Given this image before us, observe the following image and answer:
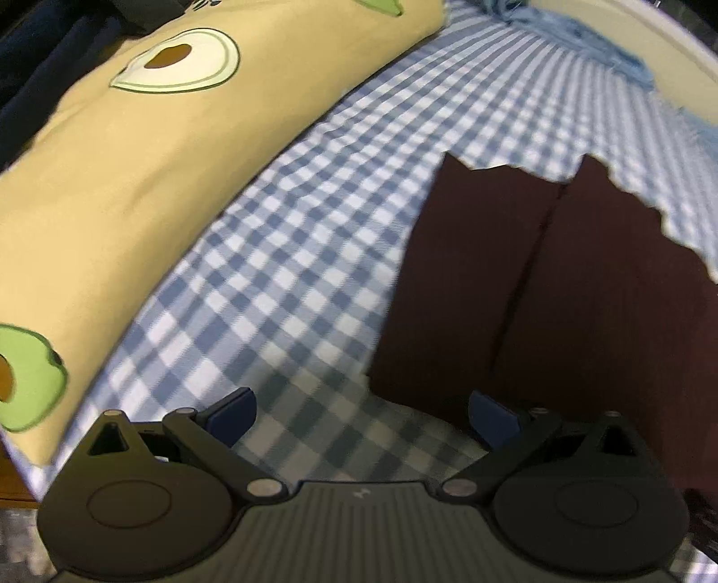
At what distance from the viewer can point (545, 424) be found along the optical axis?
85mm

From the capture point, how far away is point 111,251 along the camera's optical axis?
17.7 centimetres

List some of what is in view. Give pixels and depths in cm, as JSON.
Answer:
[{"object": "blue-and-white checked bedsheet", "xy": [287, 278], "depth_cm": 23.9}]

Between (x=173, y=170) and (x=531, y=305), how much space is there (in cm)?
27.9

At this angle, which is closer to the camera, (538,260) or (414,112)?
(538,260)

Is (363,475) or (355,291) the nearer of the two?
(363,475)

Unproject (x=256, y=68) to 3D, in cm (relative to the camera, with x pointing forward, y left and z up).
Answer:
(21.7, 9.2, 20.3)

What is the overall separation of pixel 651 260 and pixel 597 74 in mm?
669

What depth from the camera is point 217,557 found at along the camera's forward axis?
38mm

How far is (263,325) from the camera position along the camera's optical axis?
22.5cm

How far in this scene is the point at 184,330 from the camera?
0.220m

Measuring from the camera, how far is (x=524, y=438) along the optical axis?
0.078 meters

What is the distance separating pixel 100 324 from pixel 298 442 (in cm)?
16.3

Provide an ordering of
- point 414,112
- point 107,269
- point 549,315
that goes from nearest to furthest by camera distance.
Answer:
1. point 107,269
2. point 549,315
3. point 414,112

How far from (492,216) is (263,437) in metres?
0.240

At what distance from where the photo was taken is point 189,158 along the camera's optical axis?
8.08 inches

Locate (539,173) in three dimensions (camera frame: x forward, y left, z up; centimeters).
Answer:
(30.6, -18.8, 14.7)

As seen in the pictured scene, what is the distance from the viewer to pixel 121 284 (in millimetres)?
191
